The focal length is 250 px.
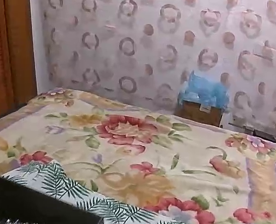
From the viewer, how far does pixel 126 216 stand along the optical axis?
24.39 inches

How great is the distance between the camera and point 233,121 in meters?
1.933

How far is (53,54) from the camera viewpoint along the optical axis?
85.43 inches

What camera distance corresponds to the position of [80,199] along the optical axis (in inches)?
25.78

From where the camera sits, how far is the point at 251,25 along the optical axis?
169.3cm

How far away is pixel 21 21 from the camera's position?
187.0cm

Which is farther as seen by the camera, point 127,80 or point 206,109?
point 127,80

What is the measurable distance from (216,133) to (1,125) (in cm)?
98.9

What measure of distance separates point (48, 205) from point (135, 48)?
188.0 centimetres

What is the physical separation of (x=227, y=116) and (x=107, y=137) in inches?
48.57

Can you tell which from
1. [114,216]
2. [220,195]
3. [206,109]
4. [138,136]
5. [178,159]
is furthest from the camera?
[206,109]

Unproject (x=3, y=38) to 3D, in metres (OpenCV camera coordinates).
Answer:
(-0.650, -0.421, 1.139)

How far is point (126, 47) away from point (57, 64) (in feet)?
2.152

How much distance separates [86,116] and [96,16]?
1.113m

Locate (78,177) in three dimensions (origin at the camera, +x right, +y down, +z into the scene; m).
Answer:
(-0.185, 0.205, 0.759)

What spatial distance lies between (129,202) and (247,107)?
152.4cm

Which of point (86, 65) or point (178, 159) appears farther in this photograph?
point (86, 65)

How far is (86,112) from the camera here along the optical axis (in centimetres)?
124.9

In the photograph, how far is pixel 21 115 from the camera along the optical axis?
1.087 meters

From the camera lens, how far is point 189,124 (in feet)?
4.110

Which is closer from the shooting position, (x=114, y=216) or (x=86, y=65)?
(x=114, y=216)

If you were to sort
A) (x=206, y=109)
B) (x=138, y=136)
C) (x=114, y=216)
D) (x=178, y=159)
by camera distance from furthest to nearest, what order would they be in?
(x=206, y=109) > (x=138, y=136) > (x=178, y=159) > (x=114, y=216)

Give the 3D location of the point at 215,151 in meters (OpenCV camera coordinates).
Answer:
(0.339, 0.152, 1.056)
